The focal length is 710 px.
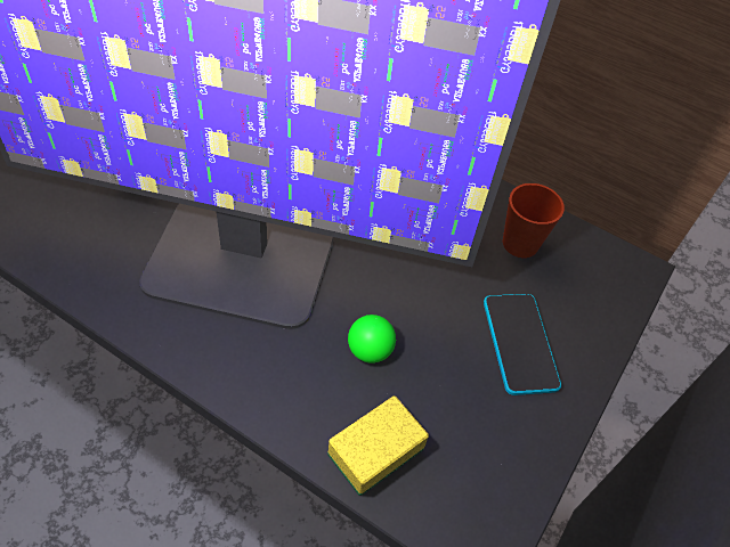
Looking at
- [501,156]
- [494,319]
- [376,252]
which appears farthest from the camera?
[376,252]

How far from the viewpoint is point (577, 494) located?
164.6 cm

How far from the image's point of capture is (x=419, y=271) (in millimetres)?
946

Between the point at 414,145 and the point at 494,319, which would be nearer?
the point at 414,145

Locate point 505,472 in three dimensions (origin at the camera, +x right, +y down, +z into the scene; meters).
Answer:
(0.155, 0.219, 0.788)

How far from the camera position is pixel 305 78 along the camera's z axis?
26.45 inches

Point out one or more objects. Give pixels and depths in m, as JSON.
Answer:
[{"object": "phone", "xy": [521, 344], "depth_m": 0.880}, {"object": "monitor", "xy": [275, 128], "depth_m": 0.730}, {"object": "sponge", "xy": [376, 445], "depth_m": 0.754}, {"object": "ball", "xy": [372, 339], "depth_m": 0.816}]

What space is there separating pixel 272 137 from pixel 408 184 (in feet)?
0.494

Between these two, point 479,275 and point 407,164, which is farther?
point 479,275

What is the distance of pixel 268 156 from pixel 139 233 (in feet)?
0.911

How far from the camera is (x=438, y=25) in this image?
600mm

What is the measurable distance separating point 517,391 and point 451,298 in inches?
5.98

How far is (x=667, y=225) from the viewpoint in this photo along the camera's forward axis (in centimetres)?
126.2

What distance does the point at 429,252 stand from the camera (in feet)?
2.727

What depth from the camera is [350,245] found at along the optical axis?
964mm

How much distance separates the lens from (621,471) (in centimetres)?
131.7

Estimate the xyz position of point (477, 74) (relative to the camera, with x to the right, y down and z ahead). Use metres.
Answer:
(0.099, -0.175, 0.629)

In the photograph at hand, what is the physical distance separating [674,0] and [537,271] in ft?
1.428
